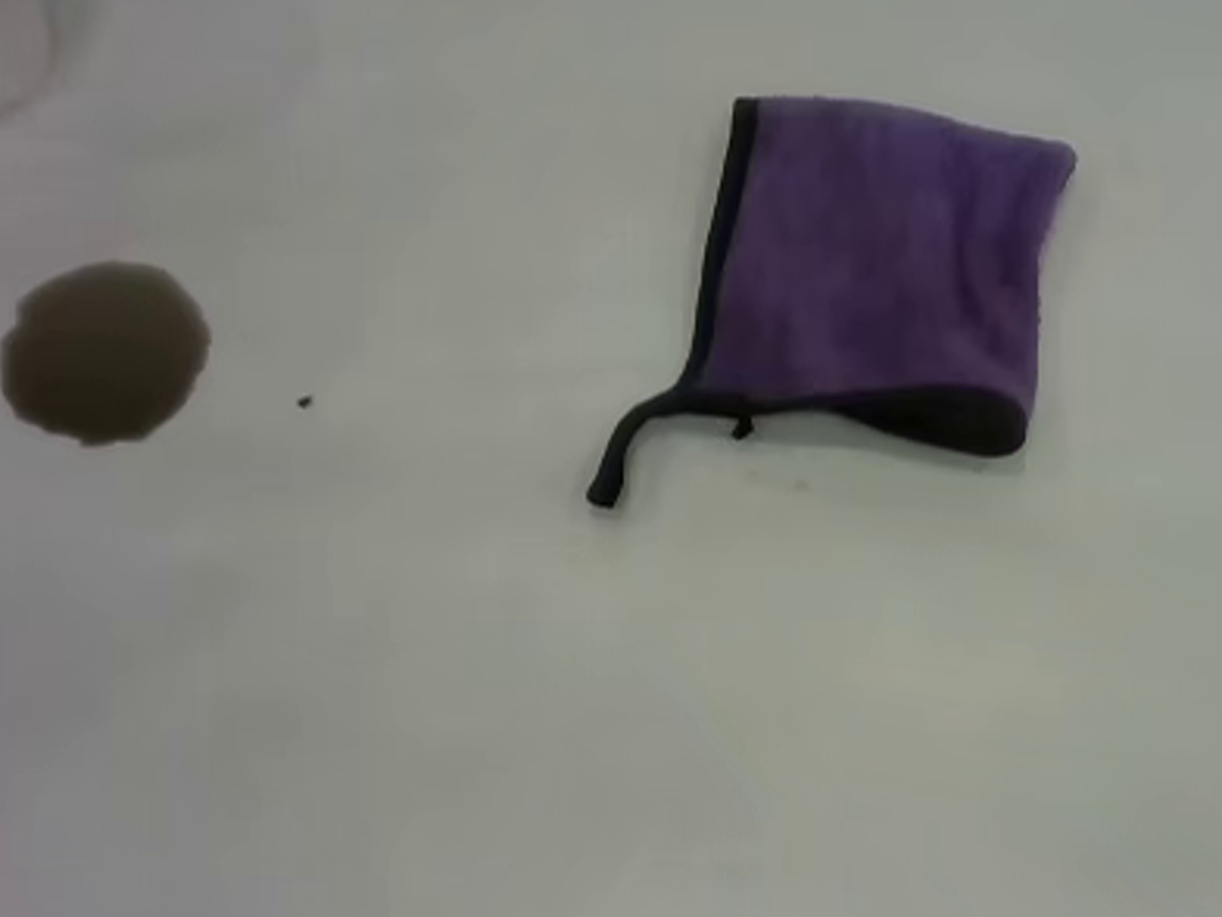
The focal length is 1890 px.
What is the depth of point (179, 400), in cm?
56.5
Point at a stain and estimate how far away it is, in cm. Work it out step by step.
Position in the image: (101, 347)
Edge pixels: (1, 354), (207, 354)
Span in pixels = 207 - 1 = 206 px
True span ≈ 6.0 cm
Distance from the camera = focal length × true span / span in pixels = 1890 × 6.0 / 206 = 55.0 cm
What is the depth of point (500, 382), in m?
0.571
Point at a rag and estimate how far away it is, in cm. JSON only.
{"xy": [880, 276], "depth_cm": 57.9}
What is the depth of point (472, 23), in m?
0.641
